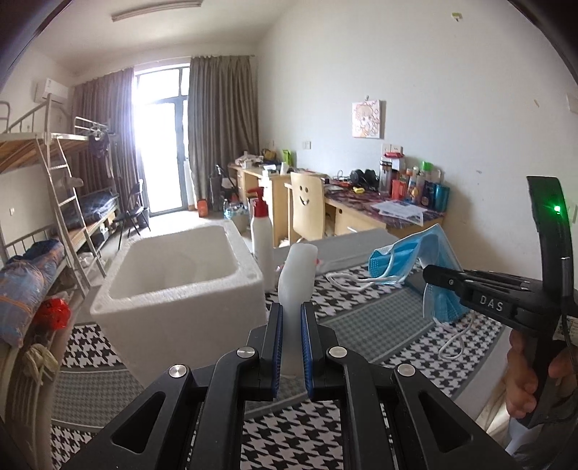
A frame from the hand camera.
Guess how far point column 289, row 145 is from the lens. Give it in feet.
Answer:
8.4 feet
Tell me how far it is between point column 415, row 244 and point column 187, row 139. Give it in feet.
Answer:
12.5 feet
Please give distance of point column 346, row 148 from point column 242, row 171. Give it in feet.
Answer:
4.6 feet
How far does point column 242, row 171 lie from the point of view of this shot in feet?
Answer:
8.5 feet
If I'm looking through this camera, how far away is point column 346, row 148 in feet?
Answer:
5.5 feet
